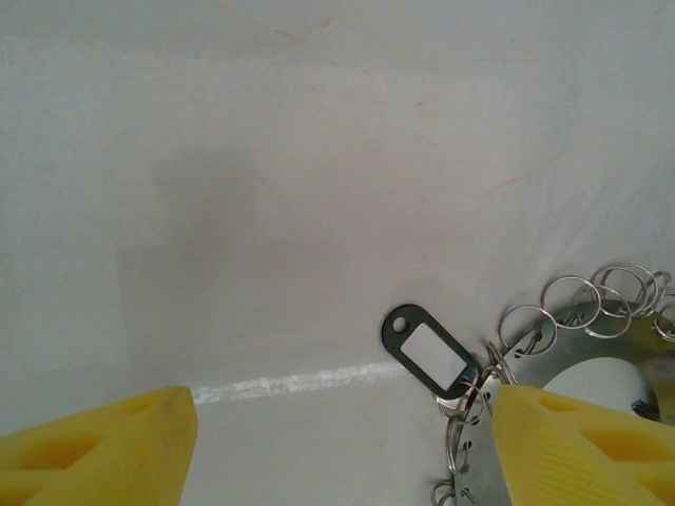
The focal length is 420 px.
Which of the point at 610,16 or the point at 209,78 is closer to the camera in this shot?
the point at 209,78

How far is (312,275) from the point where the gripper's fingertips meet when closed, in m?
0.06

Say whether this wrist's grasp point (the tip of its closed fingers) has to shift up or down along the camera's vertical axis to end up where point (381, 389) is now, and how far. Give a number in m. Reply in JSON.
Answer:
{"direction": "down", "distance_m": 0.019}

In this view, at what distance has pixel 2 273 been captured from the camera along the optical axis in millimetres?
119

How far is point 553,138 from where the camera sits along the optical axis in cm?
16.6

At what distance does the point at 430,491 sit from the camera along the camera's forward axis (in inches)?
7.00

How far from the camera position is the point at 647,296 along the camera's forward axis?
197 millimetres

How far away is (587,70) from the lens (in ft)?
0.55

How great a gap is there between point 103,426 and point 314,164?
3.81 inches

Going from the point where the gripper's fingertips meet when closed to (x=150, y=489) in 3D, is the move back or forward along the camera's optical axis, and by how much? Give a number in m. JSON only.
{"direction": "back", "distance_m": 0.020}

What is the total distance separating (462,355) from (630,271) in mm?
93

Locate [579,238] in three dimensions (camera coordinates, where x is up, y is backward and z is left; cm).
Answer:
(0.6, -17.9, -10.5)

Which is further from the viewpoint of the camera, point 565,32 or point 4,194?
point 565,32

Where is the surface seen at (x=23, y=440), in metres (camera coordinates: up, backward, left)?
(-0.031, -0.068, 0.052)

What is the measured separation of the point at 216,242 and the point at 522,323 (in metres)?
0.13

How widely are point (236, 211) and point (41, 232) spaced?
0.06 meters

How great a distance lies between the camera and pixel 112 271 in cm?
12.7

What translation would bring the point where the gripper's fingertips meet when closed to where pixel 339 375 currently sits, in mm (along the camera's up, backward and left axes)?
(-12, -62, 1)

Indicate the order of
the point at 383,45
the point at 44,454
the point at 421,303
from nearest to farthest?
the point at 44,454 → the point at 383,45 → the point at 421,303

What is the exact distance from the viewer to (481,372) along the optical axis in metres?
0.17

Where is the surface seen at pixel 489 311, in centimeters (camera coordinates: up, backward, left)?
(-2.4, -17.1, -6.3)

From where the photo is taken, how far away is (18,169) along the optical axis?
11.6 centimetres

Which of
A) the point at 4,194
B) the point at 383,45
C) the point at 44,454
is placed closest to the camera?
the point at 44,454

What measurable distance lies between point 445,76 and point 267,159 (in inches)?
2.81

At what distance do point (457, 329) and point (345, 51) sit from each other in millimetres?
113

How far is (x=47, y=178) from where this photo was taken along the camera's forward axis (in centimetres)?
11.8

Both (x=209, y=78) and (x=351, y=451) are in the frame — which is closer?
(x=209, y=78)
